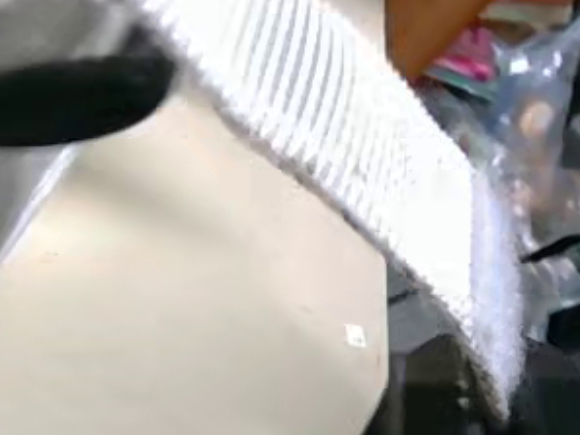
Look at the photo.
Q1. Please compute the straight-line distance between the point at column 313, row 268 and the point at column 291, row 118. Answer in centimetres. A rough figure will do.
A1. 10 cm

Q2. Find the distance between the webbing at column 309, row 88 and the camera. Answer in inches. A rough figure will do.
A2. 3 in

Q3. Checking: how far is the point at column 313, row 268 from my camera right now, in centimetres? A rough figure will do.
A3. 17 cm

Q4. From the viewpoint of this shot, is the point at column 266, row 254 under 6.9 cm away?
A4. no

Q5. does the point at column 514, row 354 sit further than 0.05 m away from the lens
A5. yes

